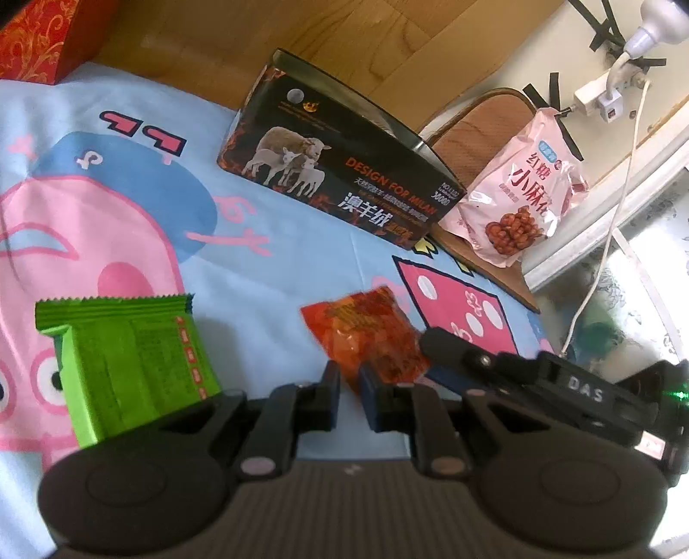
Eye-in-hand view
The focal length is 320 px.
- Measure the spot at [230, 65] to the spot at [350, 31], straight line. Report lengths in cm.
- 13.1 cm
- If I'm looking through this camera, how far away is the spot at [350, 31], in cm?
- 25.0 cm
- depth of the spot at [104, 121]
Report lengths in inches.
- 5.8 in
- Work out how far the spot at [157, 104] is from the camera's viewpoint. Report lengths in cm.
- 19.4 cm
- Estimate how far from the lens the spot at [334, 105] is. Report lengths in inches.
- 7.2 in
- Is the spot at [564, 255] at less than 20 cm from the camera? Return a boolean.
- false
